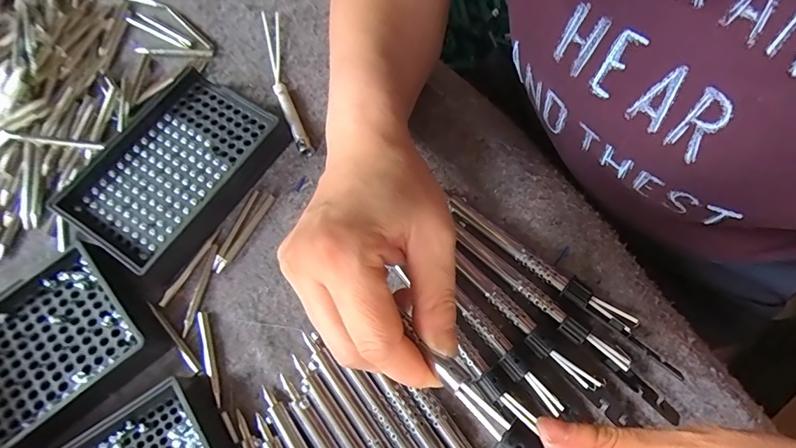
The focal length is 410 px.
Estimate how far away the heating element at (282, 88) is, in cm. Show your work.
Endpoints: (264, 11), (302, 154)
Physical span ≈ 11.6 cm
Span in pixels = sqrt((302 - 264)^2 + (154 - 11)^2) = 148 px
Distance = focal length * physical span / span in pixels = 410 * 11.6 / 148 = 32.1 cm
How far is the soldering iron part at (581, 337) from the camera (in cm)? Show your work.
Endpoints: (458, 248), (679, 418)
Physical span ≈ 17.4 cm
Span in pixels = sqrt((679 - 458)^2 + (418 - 248)^2) = 279 px
Distance = focal length * physical span / span in pixels = 410 * 17.4 / 279 = 25.6 cm
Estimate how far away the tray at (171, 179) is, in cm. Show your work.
Endpoints: (238, 93), (103, 249)
Physical span ≈ 14.6 cm
Span in pixels = sqrt((238 - 103)^2 + (249 - 93)^2) = 206 px
Distance = focal length * physical span / span in pixels = 410 * 14.6 / 206 = 29.1 cm
